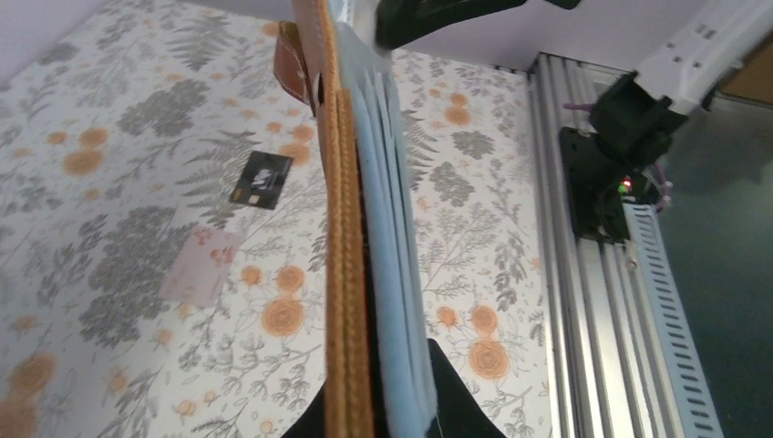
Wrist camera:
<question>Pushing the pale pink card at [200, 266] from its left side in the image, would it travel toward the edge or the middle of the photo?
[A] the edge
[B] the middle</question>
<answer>[B]</answer>
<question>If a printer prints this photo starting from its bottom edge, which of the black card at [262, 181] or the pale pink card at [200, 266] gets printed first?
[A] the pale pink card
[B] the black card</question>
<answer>[A]</answer>
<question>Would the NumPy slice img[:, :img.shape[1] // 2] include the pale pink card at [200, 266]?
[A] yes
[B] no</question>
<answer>[A]</answer>
